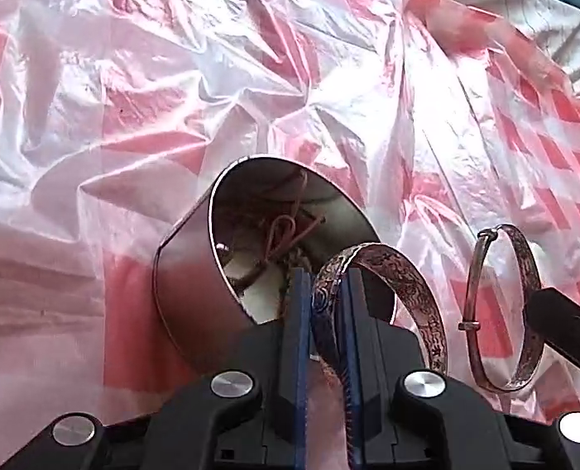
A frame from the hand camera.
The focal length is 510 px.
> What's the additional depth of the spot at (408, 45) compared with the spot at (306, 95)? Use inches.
About 5.5 inches.
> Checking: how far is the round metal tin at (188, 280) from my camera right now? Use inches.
Looks like 7.6 inches.
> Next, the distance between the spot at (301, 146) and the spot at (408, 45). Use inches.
It's about 9.8 inches.
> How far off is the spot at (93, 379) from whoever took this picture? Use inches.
About 6.9 inches.
